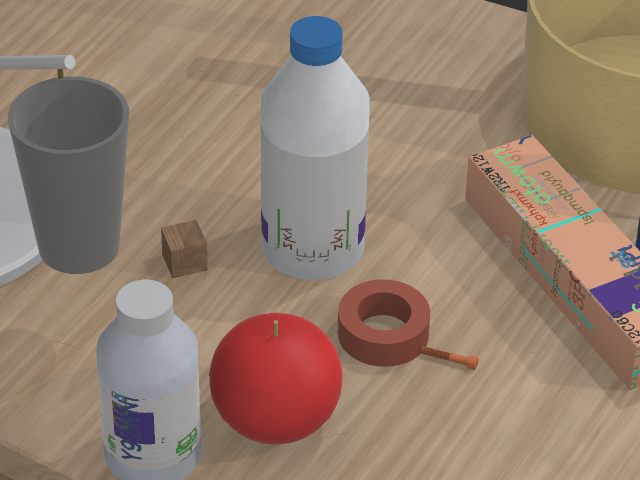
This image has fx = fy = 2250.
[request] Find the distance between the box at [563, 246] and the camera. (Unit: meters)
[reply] 1.35 metres
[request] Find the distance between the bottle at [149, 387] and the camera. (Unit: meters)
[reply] 1.20 metres
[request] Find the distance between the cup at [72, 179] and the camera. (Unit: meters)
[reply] 1.22 metres
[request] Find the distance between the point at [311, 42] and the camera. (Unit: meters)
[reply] 1.28 metres
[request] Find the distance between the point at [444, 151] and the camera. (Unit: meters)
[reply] 1.47 metres
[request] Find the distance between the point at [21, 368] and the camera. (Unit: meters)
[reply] 1.32 metres
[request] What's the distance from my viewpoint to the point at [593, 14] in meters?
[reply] 1.53 metres
